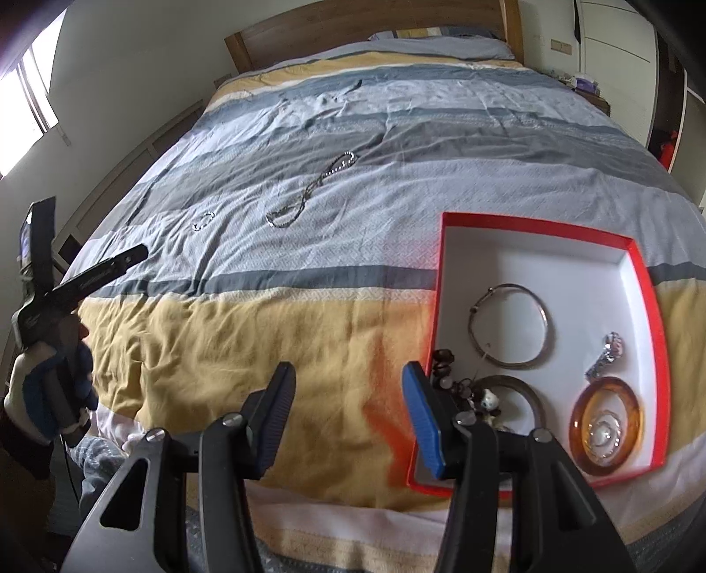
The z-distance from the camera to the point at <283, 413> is 9.5 cm.
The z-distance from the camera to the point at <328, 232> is 28.3 cm.
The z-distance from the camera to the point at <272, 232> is 30.2 cm.
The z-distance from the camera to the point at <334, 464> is 15.9 cm.
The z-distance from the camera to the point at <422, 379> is 10.2 cm.
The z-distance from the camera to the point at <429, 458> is 7.1 cm.
